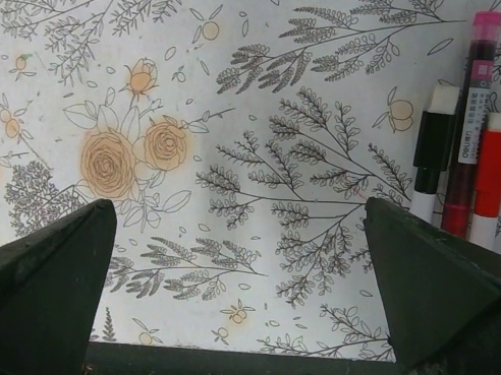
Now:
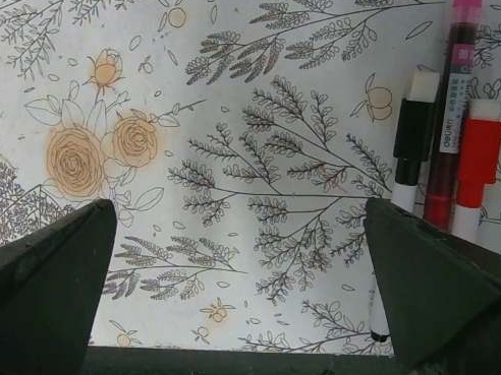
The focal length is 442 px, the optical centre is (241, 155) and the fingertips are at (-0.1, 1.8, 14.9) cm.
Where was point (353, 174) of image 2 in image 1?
[374, 182]
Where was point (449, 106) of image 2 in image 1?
[468, 118]
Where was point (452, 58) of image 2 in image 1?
[472, 73]
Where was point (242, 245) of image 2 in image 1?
[264, 248]
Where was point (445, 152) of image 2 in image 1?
[463, 163]
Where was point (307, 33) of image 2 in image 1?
[333, 47]
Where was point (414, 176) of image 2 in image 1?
[433, 185]
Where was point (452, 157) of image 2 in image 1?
[470, 167]
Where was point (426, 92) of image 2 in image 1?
[446, 105]
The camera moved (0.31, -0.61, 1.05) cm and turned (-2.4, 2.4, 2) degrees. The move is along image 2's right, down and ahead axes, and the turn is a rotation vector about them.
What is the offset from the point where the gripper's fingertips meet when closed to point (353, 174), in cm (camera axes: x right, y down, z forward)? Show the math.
Same point in image 1: (374, 182)
Lens distortion: small
Corrected for the turn = (374, 182) rotated by (2.4, -2.4, -2) degrees = (354, 159)
Shift in y = 159 - 174 = -15 px
Pixels from centre = 159 - 155 = 4 px
Depth = (focal length · move down - pixels from centre · move ahead) / shift = (442 · (-0.61) - 4 · 1.05) / (-15) = (-269.62 - 4.2) / (-15) = -273.82 / (-15) = 18.3 cm
Right of the camera = (x - centre x) · depth / focal length = (353 - 241) · 18.3 / 442 = 4.6 cm
Down from the camera = (y - centre y) · depth / focal length = (174 - 155) · 18.3 / 442 = 0.8 cm
Offset = (right, down, depth) - fingertips = (4.6, 0.8, 18.3) - (-0.1, 1.8, 14.9) = (4.7, -1.0, 3.4) cm
Would the fingertips close on that exact spot? no
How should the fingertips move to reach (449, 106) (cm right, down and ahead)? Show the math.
Same point in image 1: (468, 118)
Lens distortion: small
Corrected for the turn = (468, 118) rotated by (2.4, -2.4, -2) degrees = (444, 93)
Shift in y = 93 - 106 = -13 px
Pixels from centre = 93 - 155 = -62 px
Depth = (focal length · move down - pixels from centre · move ahead) / shift = (442 · (-0.61) - (-62) · 1.05) / (-13) = (-269.62 - (-65.1)) / (-13) = -204.52 / (-13) = 15.7 cm
Right of the camera = (x - centre x) · depth / focal length = (449 - 241) · 15.7 / 442 = 7.4 cm
Down from the camera = (y - centre y) · depth / focal length = (106 - 155) · 15.7 / 442 = -1.7 cm
Offset = (right, down, depth) - fingertips = (7.4, -1.7, 15.7) - (-0.1, 1.8, 14.9) = (7.5, -3.5, 0.8) cm
Would the fingertips close on that exact spot? no
